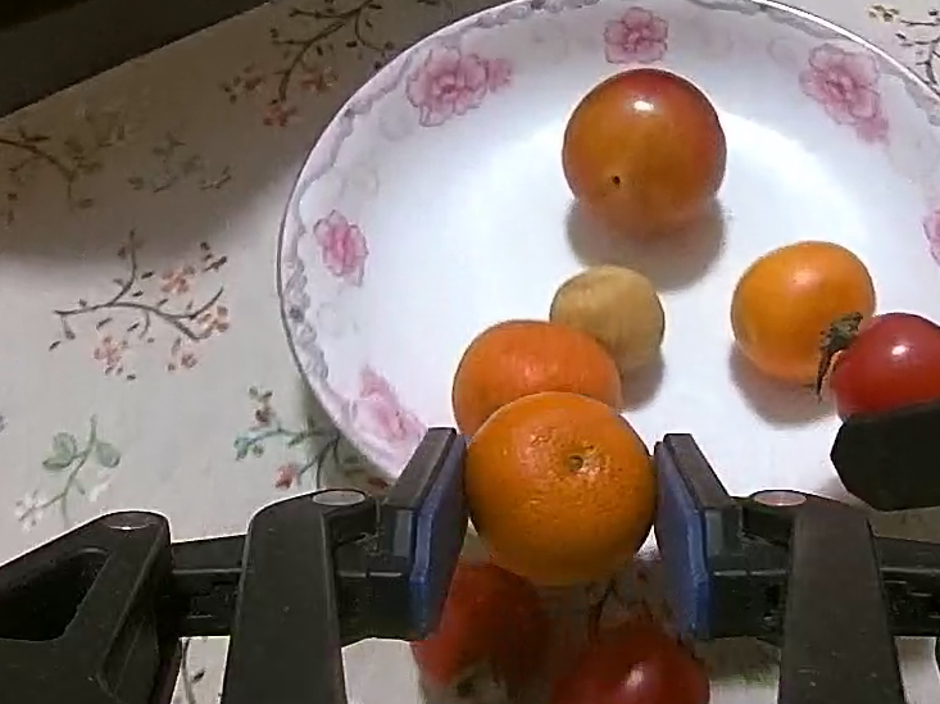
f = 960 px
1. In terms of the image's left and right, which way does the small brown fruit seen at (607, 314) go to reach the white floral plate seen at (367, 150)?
Left.
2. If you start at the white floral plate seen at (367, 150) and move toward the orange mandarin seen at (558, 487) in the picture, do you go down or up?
Down.
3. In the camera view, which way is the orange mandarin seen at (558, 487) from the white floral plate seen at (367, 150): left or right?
Right.
